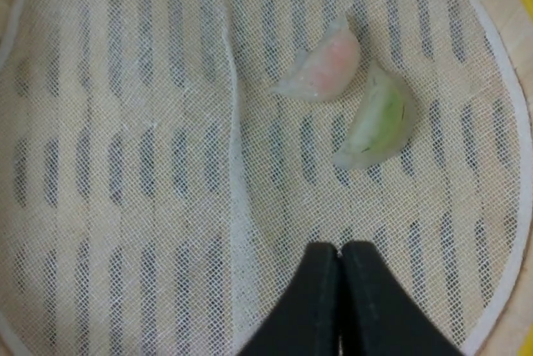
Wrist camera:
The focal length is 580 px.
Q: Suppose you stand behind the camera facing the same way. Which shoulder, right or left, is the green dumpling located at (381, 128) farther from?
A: Left.
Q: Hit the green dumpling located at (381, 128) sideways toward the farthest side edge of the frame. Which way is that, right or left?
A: Left.
